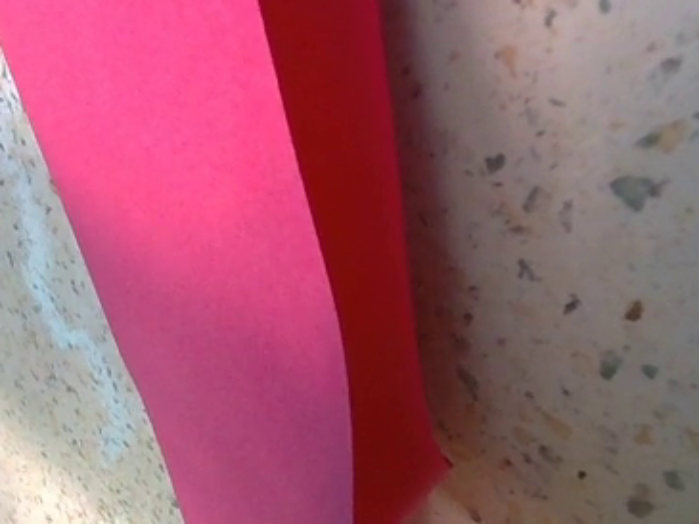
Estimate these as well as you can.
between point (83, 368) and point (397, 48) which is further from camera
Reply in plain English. I'd go with point (83, 368).
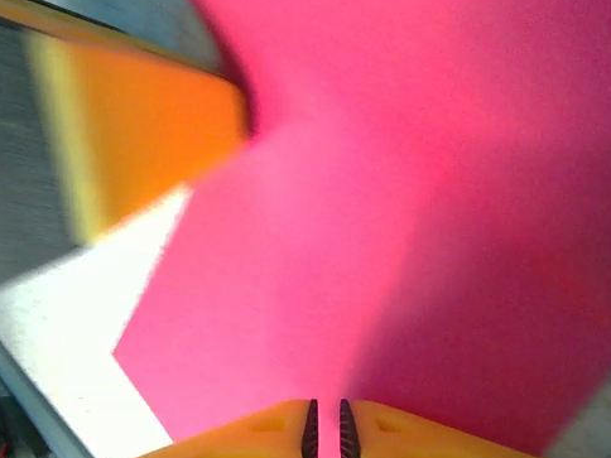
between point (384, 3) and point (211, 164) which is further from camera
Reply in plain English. I'd go with point (211, 164).
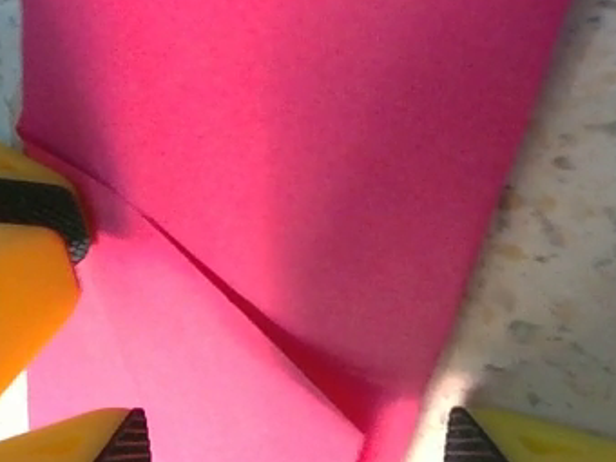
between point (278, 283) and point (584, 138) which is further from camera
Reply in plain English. I'd go with point (278, 283).
